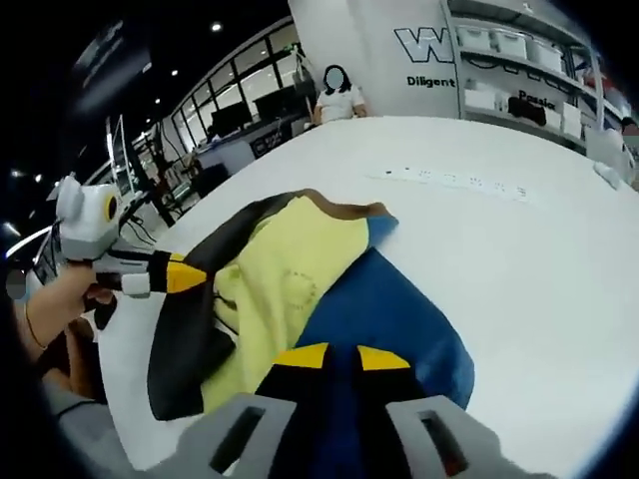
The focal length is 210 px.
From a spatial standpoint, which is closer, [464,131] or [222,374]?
[222,374]

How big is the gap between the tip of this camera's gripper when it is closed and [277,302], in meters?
0.06

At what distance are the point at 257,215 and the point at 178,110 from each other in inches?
262.95

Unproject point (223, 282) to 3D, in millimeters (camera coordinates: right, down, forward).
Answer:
(-105, 31, 184)

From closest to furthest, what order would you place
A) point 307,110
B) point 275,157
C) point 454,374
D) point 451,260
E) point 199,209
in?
1. point 454,374
2. point 451,260
3. point 199,209
4. point 275,157
5. point 307,110

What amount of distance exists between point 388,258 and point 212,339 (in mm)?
179

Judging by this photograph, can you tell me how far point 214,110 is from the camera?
3.47m

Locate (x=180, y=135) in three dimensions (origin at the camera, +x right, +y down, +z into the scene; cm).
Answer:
(-437.6, -335.1, 422.2)

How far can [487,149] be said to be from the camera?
0.35 m

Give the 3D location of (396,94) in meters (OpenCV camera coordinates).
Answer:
(0.722, -1.743, 1.785)

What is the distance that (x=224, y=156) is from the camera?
6.276 feet

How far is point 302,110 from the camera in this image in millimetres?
2037

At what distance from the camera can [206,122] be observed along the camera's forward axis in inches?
149.04

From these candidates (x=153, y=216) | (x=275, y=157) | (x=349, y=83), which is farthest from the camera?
(x=153, y=216)

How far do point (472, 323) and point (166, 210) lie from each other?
875 mm

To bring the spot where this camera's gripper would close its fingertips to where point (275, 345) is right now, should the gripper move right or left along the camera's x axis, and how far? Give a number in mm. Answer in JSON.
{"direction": "left", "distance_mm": 50}

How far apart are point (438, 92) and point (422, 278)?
2424 mm

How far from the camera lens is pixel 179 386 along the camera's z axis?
0.12 m

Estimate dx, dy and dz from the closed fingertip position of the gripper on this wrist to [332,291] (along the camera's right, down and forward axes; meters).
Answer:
(-0.010, -0.025, 0.028)

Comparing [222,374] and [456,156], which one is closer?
[222,374]

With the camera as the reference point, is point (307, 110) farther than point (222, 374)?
Yes

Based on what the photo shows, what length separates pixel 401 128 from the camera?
0.55 meters

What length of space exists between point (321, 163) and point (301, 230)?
0.29 metres

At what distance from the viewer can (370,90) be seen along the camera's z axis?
6.108ft

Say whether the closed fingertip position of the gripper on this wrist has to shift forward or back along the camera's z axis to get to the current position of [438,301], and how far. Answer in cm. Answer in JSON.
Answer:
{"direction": "forward", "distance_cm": 2.2}

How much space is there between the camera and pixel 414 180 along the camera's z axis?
0.29 meters

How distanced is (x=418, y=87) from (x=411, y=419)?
2562 mm
